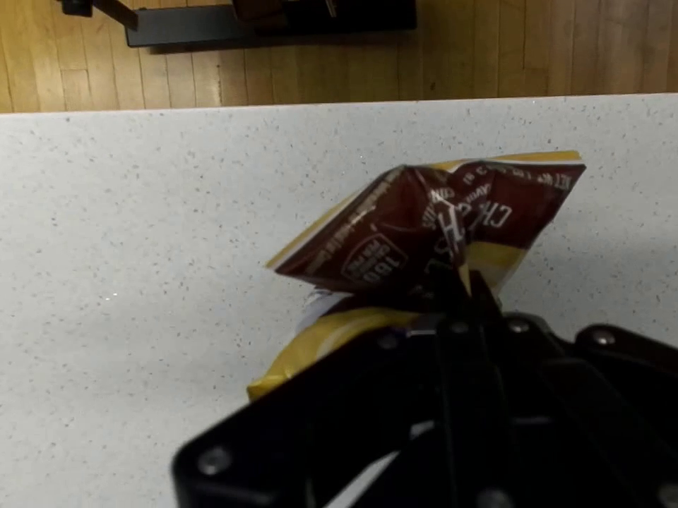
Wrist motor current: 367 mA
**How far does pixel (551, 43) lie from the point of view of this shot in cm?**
approximately 118.5 cm

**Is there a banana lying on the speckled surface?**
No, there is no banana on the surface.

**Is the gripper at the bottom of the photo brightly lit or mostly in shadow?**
The gripper is mostly in shadow, so it looks very dark.

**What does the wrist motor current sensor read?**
The wrist motor current reads 367 mA.

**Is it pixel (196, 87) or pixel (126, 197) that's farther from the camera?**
pixel (196, 87)

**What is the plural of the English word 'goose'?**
The plural of 'goose' is 'geese'.

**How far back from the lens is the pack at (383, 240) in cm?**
approximately 15.7 cm

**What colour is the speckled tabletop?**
The tabletop is a pale grey or off-white.

